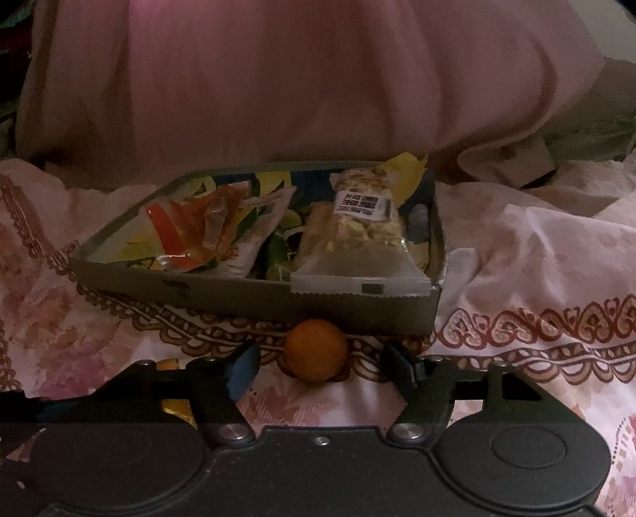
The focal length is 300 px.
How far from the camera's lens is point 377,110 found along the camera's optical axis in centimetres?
34.6

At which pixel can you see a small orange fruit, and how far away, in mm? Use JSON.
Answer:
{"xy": [315, 344], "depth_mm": 143}

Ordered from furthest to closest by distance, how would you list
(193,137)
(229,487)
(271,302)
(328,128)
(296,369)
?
1. (193,137)
2. (328,128)
3. (271,302)
4. (296,369)
5. (229,487)

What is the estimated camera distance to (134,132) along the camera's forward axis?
1.721ft

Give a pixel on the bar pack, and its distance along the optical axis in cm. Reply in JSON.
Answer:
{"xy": [361, 230], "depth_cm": 13.2}

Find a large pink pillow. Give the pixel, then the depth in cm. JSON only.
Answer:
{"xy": [298, 87], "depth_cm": 41.1}

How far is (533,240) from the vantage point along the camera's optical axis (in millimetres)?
154

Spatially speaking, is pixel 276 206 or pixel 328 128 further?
pixel 328 128

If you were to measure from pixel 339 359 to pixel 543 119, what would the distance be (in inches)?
14.51

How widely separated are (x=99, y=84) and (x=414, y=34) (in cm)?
74.7

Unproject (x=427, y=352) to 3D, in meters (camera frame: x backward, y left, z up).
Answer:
(-0.144, -0.055, -0.040)

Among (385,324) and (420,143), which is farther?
(420,143)

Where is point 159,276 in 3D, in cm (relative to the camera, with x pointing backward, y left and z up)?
(-18.3, 11.1, -0.1)

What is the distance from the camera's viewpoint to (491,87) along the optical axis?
0.263 m

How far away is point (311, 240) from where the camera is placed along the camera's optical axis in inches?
7.44

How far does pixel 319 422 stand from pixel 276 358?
48mm

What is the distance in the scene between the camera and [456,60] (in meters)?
0.261

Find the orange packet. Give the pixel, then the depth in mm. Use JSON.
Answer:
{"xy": [190, 230], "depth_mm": 196}

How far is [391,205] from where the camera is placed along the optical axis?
15.4 centimetres

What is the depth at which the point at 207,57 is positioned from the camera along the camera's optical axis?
41.9 centimetres

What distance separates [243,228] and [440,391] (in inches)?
8.03
